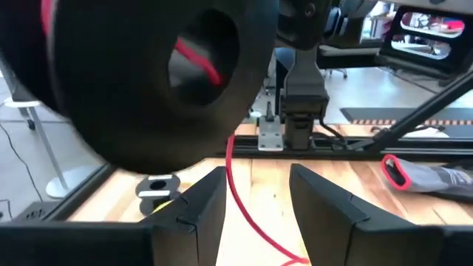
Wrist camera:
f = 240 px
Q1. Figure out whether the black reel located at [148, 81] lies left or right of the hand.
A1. Confirmed: left.

